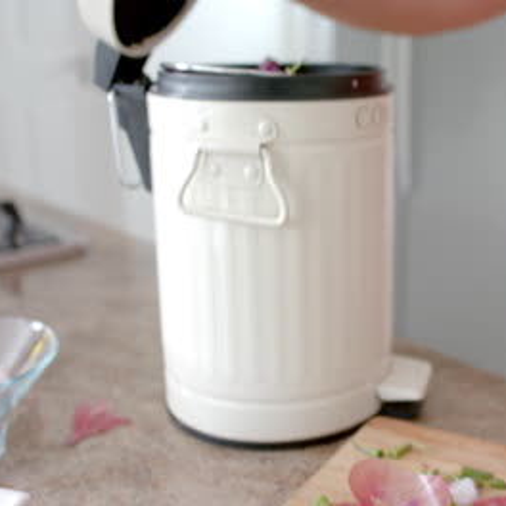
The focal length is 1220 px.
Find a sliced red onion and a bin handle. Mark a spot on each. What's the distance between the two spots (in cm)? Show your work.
Sliced red onion: pixel (92, 422), depth ≈ 95.5 cm
Bin handle: pixel (238, 215), depth ≈ 85.3 cm
Difference across the image ≈ 20.1 cm
Depth difference = 95.5 − 85.3 = 10.2 cm
Total distance = √(difference across the image² + depth difference²) = √(20.1² + 10.2²) = 22.5 cm
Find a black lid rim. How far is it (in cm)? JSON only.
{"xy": [269, 83], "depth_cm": 83.4}
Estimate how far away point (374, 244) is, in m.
0.91
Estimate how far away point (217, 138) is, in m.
0.84
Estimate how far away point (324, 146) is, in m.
0.85
